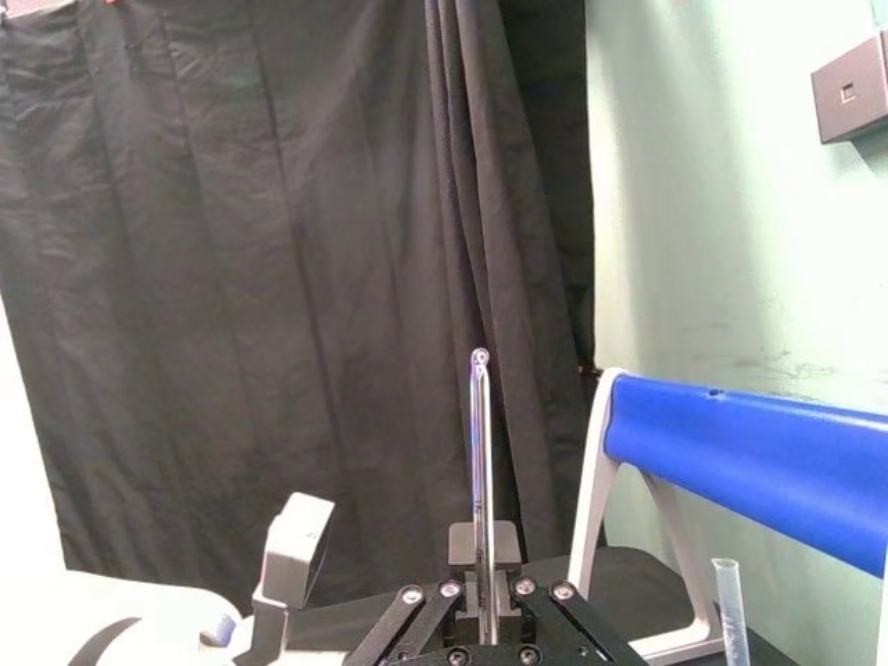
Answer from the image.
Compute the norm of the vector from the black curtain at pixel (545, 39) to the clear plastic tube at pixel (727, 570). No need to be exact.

Roughly 1068mm.

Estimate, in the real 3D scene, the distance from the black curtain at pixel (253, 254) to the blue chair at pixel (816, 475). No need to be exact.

Roughly 1116mm.

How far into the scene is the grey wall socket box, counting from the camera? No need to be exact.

Roughly 591mm.

